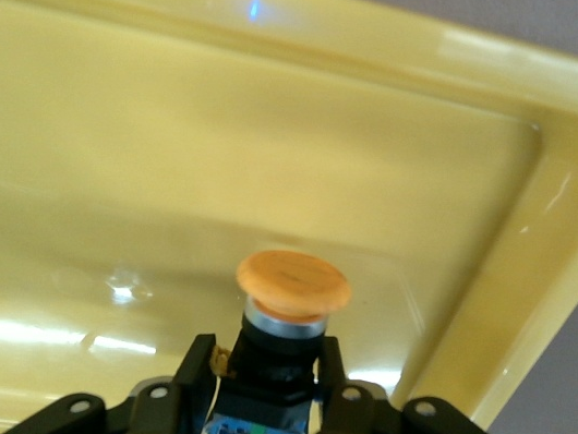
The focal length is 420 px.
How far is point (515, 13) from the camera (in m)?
0.135
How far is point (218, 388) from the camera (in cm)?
14.3
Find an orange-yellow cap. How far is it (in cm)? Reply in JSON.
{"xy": [293, 282], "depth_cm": 14.4}
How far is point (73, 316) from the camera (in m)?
0.191
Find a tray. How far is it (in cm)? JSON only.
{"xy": [556, 195], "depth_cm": 15.2}
